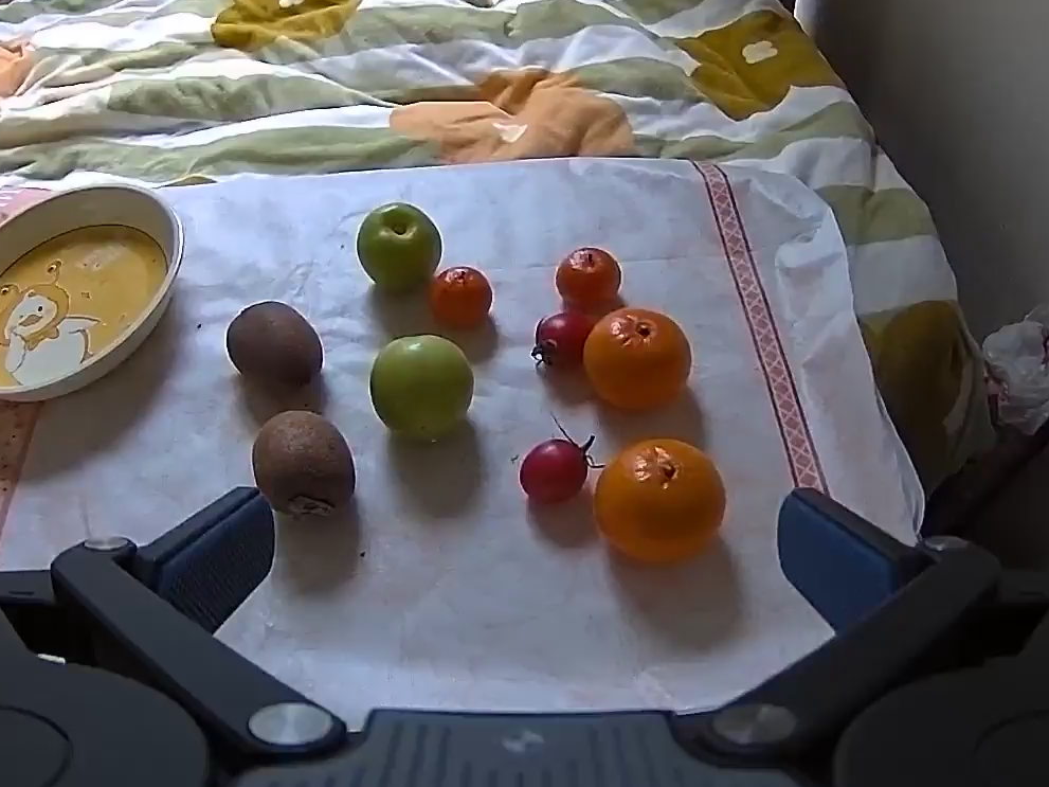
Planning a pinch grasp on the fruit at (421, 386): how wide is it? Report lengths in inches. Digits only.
2.2

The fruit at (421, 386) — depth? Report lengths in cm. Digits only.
40.3

